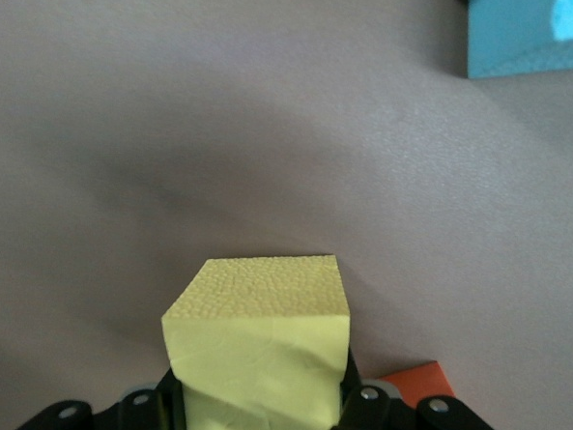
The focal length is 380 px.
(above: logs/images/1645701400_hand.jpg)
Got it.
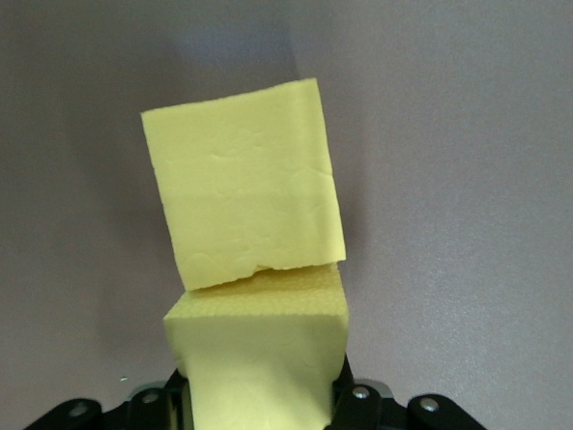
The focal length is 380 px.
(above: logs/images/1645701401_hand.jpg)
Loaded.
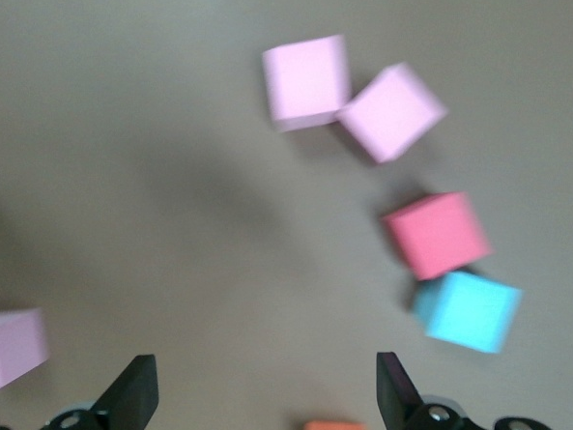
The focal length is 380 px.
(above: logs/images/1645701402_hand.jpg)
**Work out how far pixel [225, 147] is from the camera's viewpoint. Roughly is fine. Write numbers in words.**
Sixteen inches.

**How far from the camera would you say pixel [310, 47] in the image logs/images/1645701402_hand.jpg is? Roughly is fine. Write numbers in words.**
Thirteen inches.

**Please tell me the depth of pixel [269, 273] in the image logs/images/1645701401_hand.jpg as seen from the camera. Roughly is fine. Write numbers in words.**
Six inches.

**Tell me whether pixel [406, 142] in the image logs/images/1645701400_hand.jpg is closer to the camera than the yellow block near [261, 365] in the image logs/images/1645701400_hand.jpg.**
No.

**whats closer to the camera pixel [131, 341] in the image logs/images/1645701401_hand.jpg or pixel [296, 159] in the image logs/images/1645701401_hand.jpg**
Pixel [296, 159] in the image logs/images/1645701401_hand.jpg.

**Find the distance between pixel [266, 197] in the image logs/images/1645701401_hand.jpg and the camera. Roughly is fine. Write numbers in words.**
Five inches.

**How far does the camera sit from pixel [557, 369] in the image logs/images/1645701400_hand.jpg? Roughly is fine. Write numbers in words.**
Seven inches.

